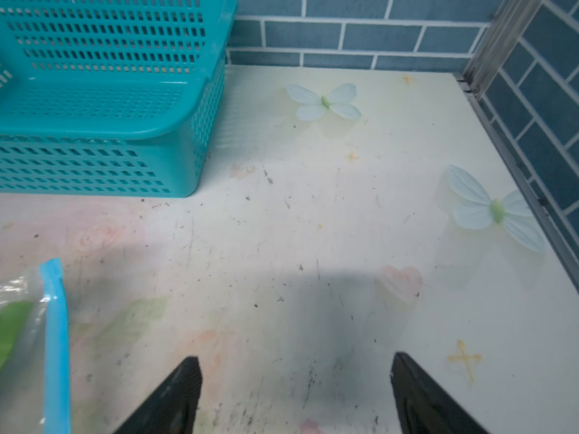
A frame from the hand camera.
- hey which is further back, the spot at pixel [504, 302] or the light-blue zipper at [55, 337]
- I think the spot at pixel [504, 302].
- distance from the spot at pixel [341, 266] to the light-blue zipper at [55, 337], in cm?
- My estimate is 22.5 centimetres.
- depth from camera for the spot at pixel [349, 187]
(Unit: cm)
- It's 26.9 centimetres away.
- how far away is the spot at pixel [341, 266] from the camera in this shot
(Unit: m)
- 0.218 metres or so.
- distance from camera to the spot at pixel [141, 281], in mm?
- Close to 206 millimetres.
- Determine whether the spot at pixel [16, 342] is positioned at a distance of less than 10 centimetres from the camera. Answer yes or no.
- No
